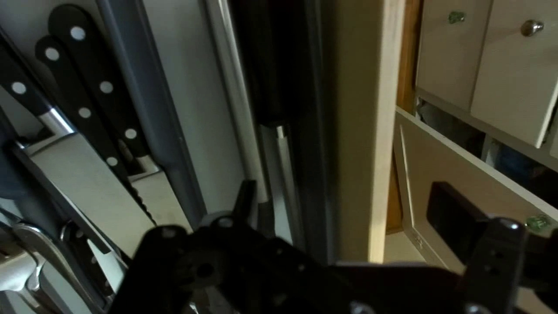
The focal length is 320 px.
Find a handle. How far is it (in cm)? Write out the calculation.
Location: (72, 27)
Edge pixels: (89, 89), (117, 70)
Size in the image = √((117 − 89)² + (89 − 70)²) = 34 px
True size ≈ 2.2 cm
Depth = focal length × true size ÷ size in the image = 320 × 2.2 ÷ 34 = 20.7 cm
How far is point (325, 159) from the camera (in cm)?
25.0
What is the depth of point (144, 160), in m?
0.243
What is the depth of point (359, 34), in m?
0.178
